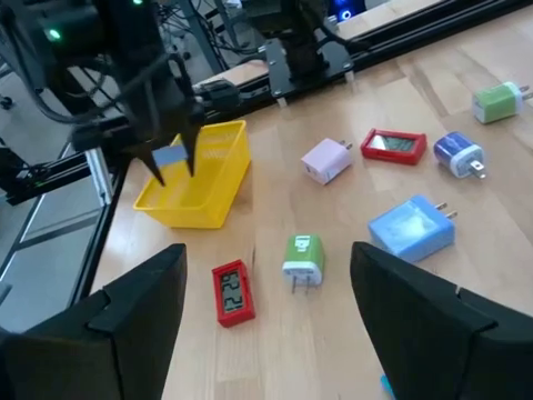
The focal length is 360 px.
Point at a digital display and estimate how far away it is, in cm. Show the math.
Position in the image: (233, 301)
Edges: (229, 272), (234, 311)
Apparent size = √((234 − 229)² + (311 − 272)²) = 39 px
Real size ≈ 4.1 cm
Distance = focal length × real size ÷ apparent size = 360 × 4.1 ÷ 39 = 37.8 cm
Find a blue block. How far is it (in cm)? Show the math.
Position in the image: (413, 229)
Edges: (397, 205), (426, 255)
Apparent size = √((426 − 397)² + (255 − 205)²) = 58 px
Real size ≈ 4.9 cm
Distance = focal length × real size ÷ apparent size = 360 × 4.9 ÷ 58 = 30.4 cm
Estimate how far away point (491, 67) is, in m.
0.44
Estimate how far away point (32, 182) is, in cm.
73.6
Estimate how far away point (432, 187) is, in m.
0.36
